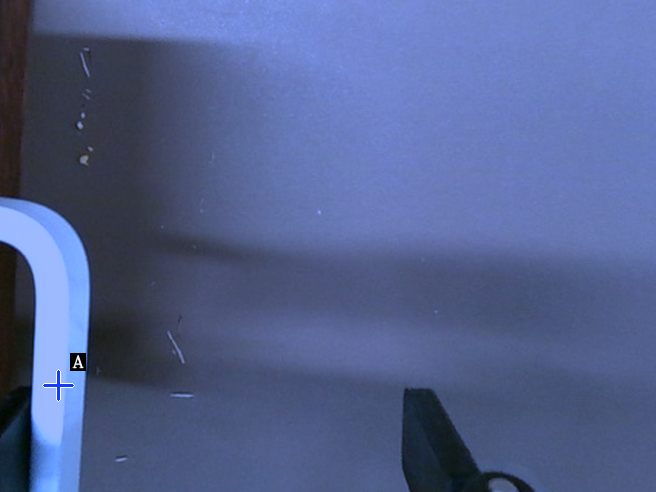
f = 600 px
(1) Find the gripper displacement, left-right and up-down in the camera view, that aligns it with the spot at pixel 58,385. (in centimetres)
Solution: left by 3.7 centimeters; up by 1.7 centimeters
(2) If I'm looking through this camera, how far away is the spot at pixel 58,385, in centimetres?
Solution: roughly 13.4 centimeters
